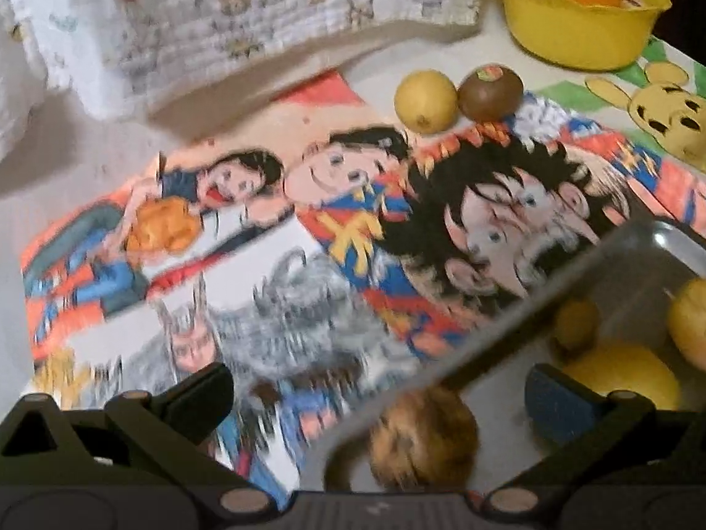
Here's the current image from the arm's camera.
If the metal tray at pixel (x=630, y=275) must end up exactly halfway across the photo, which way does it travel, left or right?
Left
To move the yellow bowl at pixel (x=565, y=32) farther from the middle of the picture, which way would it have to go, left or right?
Right
